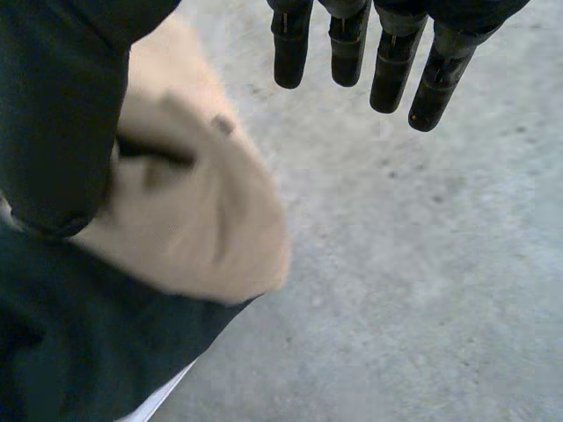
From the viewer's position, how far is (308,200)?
56.0 cm

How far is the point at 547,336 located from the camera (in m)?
0.509

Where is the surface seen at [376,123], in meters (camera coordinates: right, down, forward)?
(0.148, -0.127, 0.519)

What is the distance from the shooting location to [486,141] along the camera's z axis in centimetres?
48.9

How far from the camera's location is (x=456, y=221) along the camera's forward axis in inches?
20.22

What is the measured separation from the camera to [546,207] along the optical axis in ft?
1.588

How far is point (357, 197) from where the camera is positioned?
54.2cm

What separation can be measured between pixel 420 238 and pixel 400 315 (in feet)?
0.424

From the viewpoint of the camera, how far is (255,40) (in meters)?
0.542

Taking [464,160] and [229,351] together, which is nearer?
[464,160]

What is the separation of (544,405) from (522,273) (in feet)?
0.693

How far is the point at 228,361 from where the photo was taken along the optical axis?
0.640 metres

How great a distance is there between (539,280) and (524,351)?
11.4 centimetres

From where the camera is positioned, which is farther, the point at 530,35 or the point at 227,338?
the point at 227,338

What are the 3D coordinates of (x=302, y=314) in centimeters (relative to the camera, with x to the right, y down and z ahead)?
(4.1, 18.1, 59.1)

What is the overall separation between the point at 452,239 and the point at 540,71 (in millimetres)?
255

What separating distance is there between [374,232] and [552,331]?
0.962ft

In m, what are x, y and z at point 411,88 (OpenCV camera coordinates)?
(0.193, -0.174, 0.501)

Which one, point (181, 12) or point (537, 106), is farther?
point (181, 12)

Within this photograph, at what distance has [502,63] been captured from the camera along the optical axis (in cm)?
47.0

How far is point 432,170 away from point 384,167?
0.068 meters
